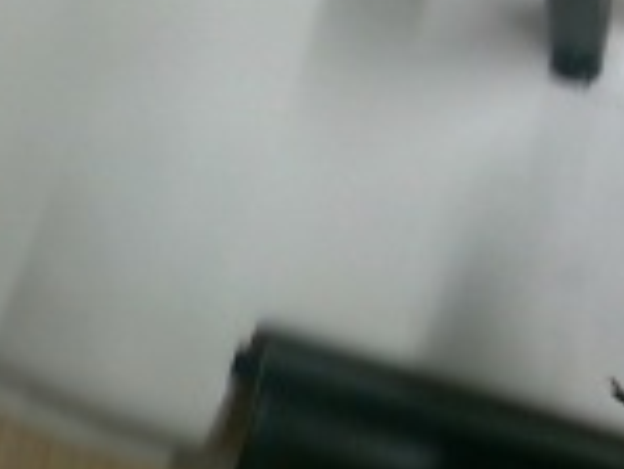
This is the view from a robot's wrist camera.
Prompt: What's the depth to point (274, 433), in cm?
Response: Approx. 11.2 cm.

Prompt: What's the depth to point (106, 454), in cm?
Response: Approx. 25.1 cm.

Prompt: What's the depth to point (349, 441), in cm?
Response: Approx. 11.2 cm.

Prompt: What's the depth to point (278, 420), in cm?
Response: Approx. 11.2 cm.

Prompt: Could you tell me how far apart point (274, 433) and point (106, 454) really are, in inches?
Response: Approx. 6.1 in.

